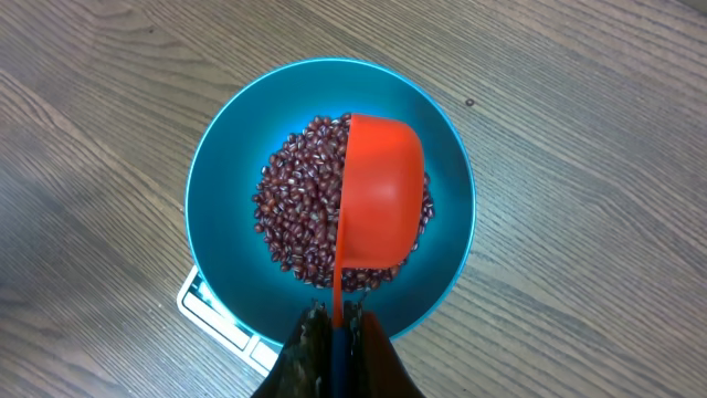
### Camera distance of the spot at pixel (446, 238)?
8.6 inches

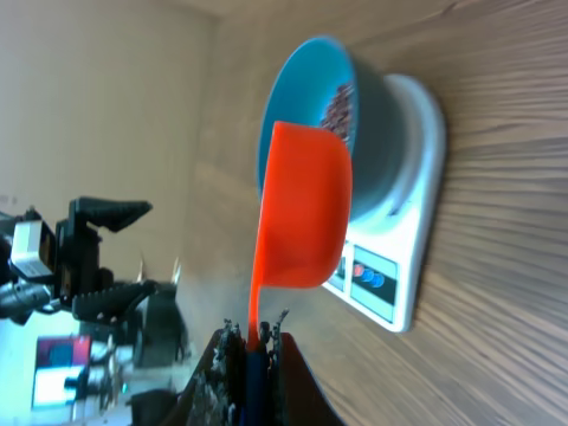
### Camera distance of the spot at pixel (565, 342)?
9.1 inches

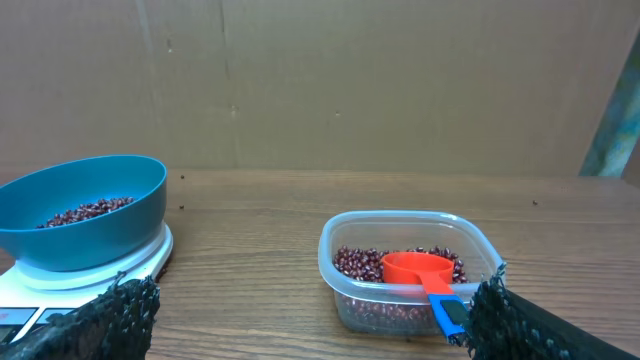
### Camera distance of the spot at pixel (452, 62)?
21.3 inches

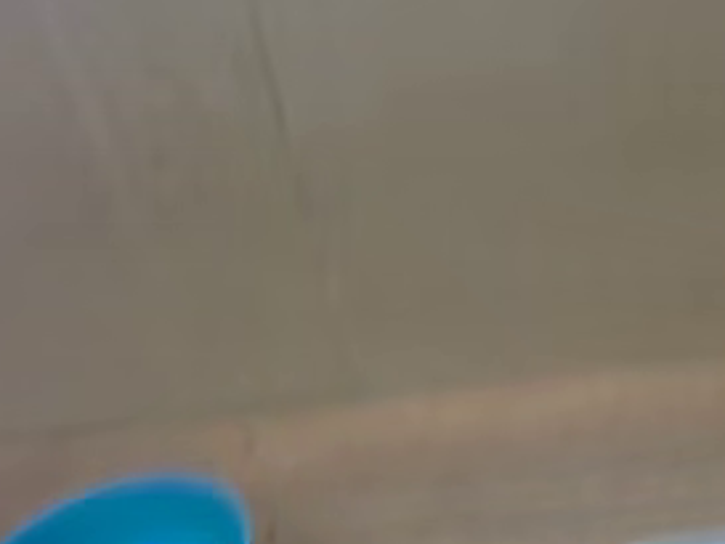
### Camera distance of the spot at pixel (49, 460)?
31.5 inches

